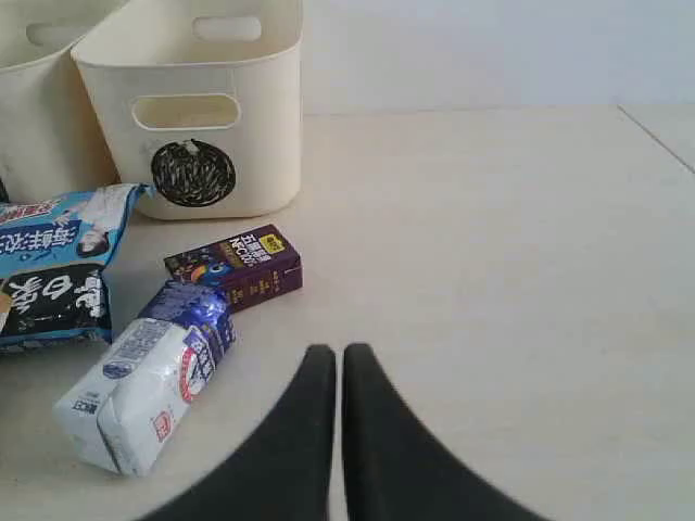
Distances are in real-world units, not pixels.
Between point x=48, y=440 and point x=440, y=378, the distance is 22.9 centimetres.
Point x=112, y=292 appears at a camera distance of 40.5 centimetres.
From the lens, point x=111, y=376 is about 27.6 centimetres away.
Point x=426, y=50 has a depth from the camera of 62.3 centimetres.
In camera coordinates, point x=515, y=176 has a depth of 53.3 centimetres.
Seen from the camera, point x=212, y=121 lies at a depth of 61.6 centimetres.
Point x=48, y=440 has a depth from the camera of 30.3 centimetres.
From the viewpoint of this photo, point x=440, y=378 is 33.1 centimetres away.
